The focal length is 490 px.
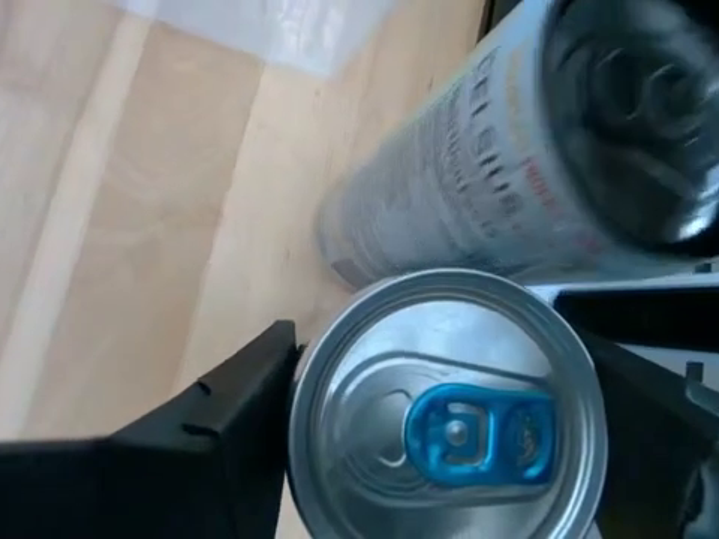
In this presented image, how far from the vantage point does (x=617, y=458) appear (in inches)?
3.15

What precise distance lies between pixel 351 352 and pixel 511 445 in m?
0.03

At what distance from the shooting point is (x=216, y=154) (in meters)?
0.20

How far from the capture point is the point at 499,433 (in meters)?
0.08

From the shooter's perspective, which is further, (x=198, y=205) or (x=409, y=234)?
(x=198, y=205)

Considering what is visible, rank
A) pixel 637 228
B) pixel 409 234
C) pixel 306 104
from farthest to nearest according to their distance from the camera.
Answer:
pixel 306 104
pixel 409 234
pixel 637 228

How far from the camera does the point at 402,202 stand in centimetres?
11.7

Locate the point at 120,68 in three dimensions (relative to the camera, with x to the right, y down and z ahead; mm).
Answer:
(-96, -81, 198)

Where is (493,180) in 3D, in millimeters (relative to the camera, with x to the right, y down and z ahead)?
(23, -15, 83)

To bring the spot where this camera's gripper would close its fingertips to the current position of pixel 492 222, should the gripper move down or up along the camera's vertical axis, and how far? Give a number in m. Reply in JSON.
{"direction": "up", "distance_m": 0.026}

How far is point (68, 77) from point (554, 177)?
196mm

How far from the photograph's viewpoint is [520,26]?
0.08m

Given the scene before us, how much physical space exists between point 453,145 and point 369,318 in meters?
0.04

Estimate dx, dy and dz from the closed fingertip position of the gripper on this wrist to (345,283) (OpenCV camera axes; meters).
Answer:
(-0.020, -0.012, 0.102)

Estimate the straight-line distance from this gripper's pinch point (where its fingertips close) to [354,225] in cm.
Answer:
5.8

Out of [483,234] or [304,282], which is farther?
[304,282]

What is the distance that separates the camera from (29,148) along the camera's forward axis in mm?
185

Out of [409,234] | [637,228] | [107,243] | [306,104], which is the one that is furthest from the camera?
[306,104]

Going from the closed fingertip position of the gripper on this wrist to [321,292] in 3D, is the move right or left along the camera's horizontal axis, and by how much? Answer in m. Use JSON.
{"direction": "left", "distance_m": 0.031}

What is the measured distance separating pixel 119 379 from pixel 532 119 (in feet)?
0.58

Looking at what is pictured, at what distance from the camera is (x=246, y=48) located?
8.41 inches

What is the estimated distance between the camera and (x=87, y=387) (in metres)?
0.18

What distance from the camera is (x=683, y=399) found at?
0.225ft

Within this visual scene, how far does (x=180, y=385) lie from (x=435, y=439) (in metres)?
0.14

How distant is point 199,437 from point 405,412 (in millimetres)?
34

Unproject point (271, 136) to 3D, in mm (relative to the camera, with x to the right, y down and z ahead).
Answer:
(-38, -58, 213)

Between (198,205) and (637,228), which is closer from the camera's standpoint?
(637,228)
